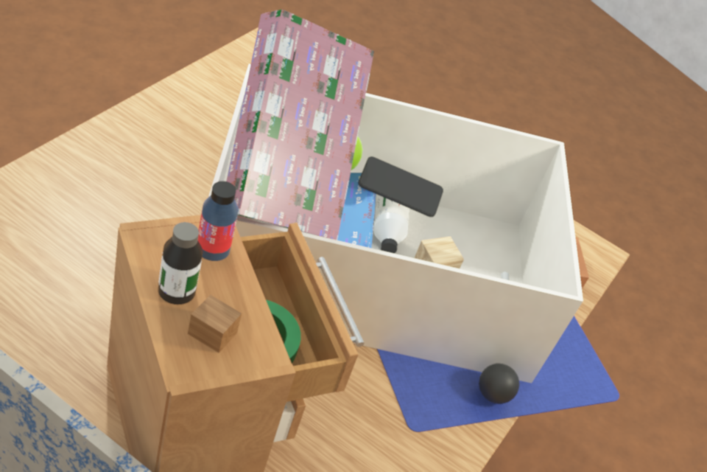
How much distance lies between the bottle near (218,221) and the point at (155,338), point to point? (in meters) around 0.16 meters
From the camera's viewpoint, is the bottle near (218,221) closer in than the box near (298,125)? Write 1 for yes and 0 for no. 1
Please report the distance between the lens and the ball near (498,383). (in meters) around 1.50 meters
What's the 3D distance the point at (504,94) to the box near (298,125)? (in meters) around 2.11 meters
Give me the range from the camera to the point at (155,338). (in meters) around 1.10 meters
From where the camera sits, does the point at (382,12) lie nearer than the point at (392,209)? Write 1 for yes and 0 for no. 0
